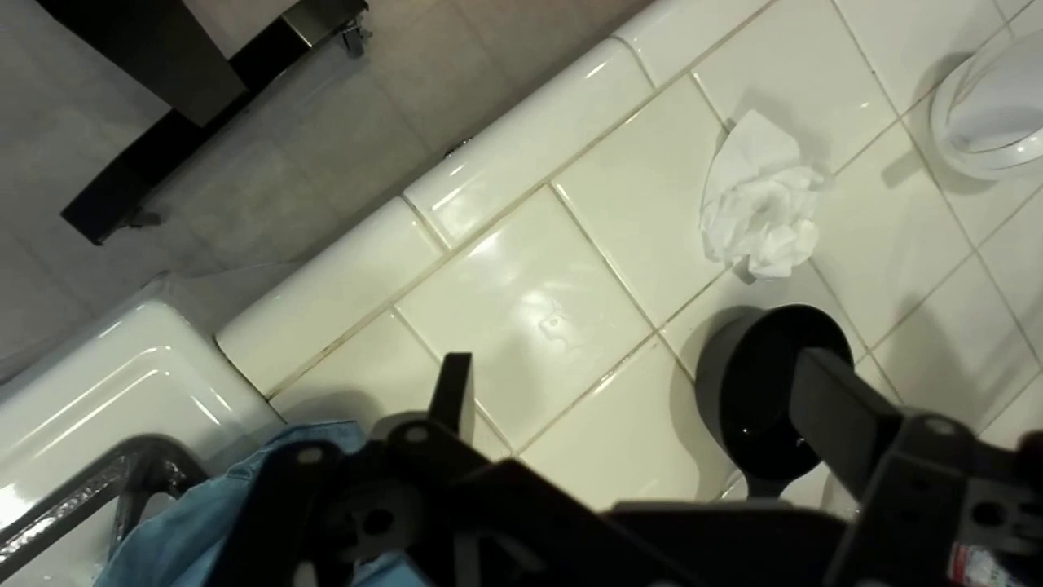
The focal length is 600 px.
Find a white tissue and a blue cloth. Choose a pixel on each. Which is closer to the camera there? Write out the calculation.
White tissue: pixel (762, 196), depth ~ 36.2 cm
Blue cloth: pixel (168, 553), depth ~ 26.3 cm
Comparison: 26.3 < 36.2
Closer to the camera: blue cloth
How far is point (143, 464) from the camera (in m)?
0.284
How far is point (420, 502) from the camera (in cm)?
10.7
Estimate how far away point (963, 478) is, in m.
0.094
